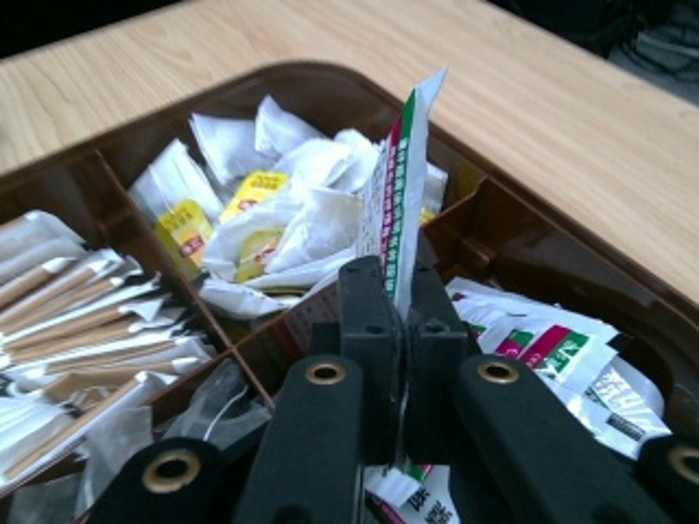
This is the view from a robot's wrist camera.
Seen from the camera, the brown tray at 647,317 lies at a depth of 0.17m.
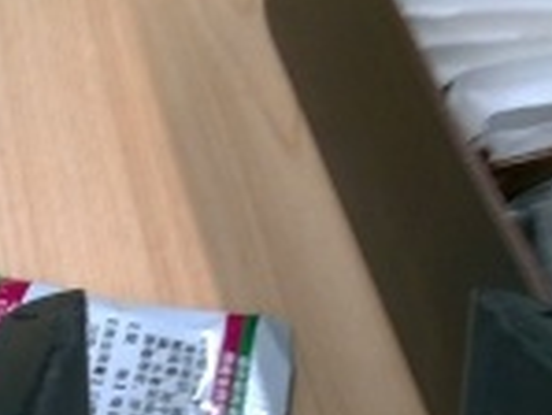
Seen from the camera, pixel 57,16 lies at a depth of 0.23m.
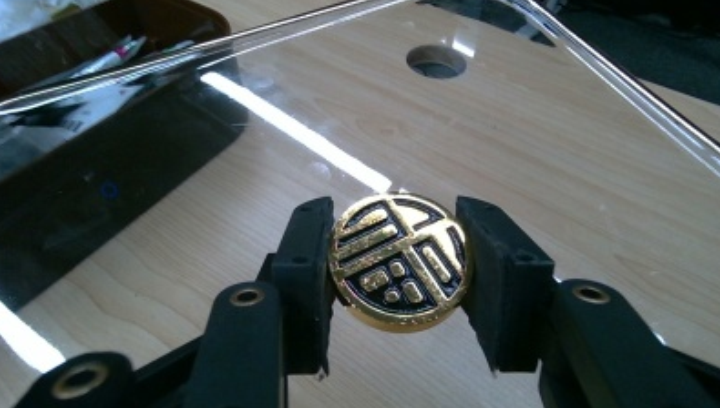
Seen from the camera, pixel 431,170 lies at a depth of 0.26m.
